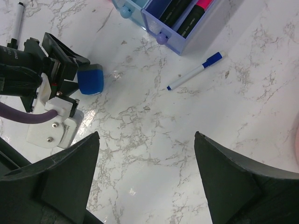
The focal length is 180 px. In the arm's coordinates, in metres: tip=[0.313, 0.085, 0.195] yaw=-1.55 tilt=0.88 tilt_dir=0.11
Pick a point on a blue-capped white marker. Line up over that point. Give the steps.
Blue-capped white marker: pixel (194, 71)
Where the gripper would land: (158, 125)
Offset right in the image ≈ 0.063 m
Offset up in the image ≈ 0.093 m
Image right, in the arm's axes = (cos(yaw), sin(yaw)) = (cos(-1.55), sin(-1.55)) = (0.021, -1.000)
Image up, in the arm's axes = (-sin(yaw), cos(yaw)) = (1.000, 0.021)
Move = offset right × image right + offset up × image up = 0.063 × (0.021, -1.000) + 0.093 × (1.000, 0.021) = (0.094, -0.061) m
New position = tip + move = (0.313, 0.085) + (0.094, -0.061) = (0.407, 0.024) m
Length of the move = √(0.094² + (-0.061)²) = 0.112 m
Lined up to begin with (within 0.02 m)? 0.112 ≥ 0.02, so no
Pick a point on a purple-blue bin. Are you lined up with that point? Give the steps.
Purple-blue bin: pixel (170, 41)
Where the gripper would land: (158, 125)
Offset right in the image ≈ 0.024 m
Offset up in the image ≈ 0.135 m
Image right, in the arm's axes = (cos(yaw), sin(yaw)) = (cos(-1.55), sin(-1.55)) = (0.021, -1.000)
Image up, in the arm's axes = (-sin(yaw), cos(yaw)) = (1.000, 0.021)
Move = offset right × image right + offset up × image up = 0.024 × (0.021, -1.000) + 0.135 × (1.000, 0.021) = (0.136, -0.021) m
New position = tip + move = (0.313, 0.085) + (0.136, -0.021) = (0.449, 0.064) m
Length of the move = √(0.136² + (-0.021)²) = 0.138 m
Lined up (within 0.02 m)? 0.138 ≥ 0.02, so no
